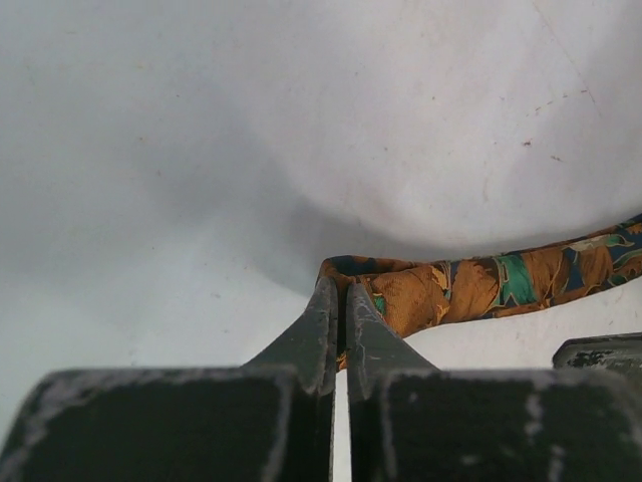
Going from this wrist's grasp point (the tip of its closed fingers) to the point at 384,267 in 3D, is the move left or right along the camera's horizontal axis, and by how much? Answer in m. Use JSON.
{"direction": "right", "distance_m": 0.021}

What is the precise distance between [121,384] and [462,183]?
8.34 inches

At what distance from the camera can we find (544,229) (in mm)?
259

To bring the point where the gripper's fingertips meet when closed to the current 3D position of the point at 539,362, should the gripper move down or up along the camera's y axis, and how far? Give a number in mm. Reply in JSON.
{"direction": "down", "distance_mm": 63}

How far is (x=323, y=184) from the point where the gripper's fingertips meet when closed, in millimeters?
56

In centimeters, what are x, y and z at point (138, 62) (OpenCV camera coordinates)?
(-6.1, -6.0, 14.8)

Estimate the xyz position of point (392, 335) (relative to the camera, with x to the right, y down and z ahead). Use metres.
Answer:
(0.016, 0.021, 0.096)

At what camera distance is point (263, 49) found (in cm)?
16.5

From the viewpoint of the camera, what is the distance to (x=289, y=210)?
18.1 cm

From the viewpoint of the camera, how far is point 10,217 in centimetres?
13.9

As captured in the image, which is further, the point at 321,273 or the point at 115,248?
the point at 321,273

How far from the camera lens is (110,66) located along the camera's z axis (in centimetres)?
14.5

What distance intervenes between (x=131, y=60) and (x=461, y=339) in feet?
0.676

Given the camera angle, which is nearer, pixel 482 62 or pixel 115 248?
pixel 115 248

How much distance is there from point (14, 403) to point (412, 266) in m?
0.158

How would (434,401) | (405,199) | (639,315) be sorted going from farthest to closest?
(639,315)
(405,199)
(434,401)

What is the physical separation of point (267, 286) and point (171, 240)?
4.3 centimetres

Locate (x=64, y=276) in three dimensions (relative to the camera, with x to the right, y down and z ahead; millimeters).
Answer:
(-84, 12, 148)

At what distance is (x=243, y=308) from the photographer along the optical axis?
178mm

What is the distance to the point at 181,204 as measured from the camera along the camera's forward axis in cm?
16.1

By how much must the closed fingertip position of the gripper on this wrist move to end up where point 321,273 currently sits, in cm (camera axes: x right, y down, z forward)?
(-0.8, -0.4, 3.8)

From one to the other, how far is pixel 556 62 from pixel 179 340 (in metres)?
0.250

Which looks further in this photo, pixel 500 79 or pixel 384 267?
pixel 500 79

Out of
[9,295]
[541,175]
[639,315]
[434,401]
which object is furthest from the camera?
[639,315]

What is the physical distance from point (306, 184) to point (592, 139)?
20.7 centimetres

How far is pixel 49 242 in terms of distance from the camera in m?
0.144

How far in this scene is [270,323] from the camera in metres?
0.184
